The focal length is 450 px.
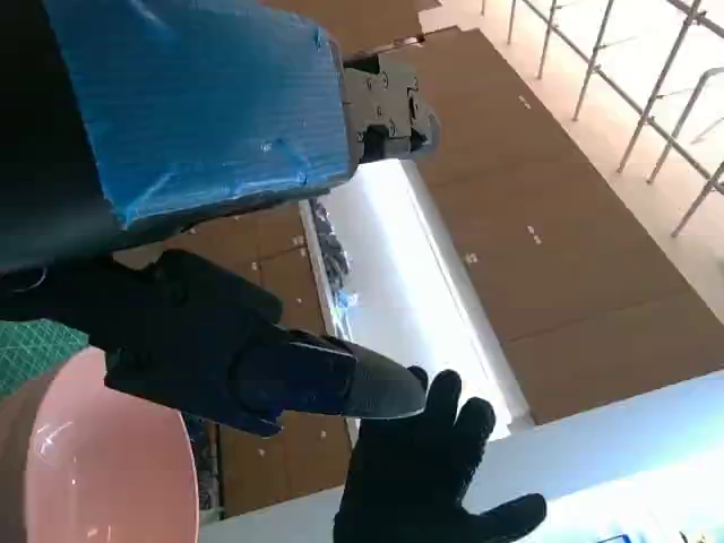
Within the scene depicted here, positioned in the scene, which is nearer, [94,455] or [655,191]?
[94,455]

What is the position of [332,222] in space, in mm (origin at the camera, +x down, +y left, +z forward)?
(-334, 182, 2851)

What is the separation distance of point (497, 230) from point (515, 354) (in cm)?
67.0

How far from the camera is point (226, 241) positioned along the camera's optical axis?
2.589 metres

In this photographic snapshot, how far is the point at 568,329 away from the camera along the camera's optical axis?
192.6cm

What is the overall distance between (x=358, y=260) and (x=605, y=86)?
84.12 inches

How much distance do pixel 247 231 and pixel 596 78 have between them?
263.4 centimetres

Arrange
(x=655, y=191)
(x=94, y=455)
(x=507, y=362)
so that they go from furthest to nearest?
(x=655, y=191) → (x=507, y=362) → (x=94, y=455)

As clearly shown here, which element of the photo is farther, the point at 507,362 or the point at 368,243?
the point at 368,243

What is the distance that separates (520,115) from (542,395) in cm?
167.8

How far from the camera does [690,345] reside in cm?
179.3

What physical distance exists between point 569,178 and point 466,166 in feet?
1.793

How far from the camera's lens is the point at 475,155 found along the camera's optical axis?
2.549m

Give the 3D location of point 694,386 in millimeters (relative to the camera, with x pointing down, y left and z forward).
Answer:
(266, -791, 1041)

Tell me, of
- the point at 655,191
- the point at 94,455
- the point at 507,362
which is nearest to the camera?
the point at 94,455

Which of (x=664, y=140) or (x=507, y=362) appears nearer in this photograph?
(x=507, y=362)

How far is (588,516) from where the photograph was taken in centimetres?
102.1

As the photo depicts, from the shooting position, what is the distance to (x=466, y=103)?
2.792m

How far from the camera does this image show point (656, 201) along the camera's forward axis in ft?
8.591

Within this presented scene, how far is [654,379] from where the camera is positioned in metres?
1.751

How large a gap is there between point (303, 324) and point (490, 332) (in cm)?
91.0

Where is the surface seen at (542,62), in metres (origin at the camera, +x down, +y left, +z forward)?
(-1.559, -1.340, 3.239)

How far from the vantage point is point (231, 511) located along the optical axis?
182.0cm
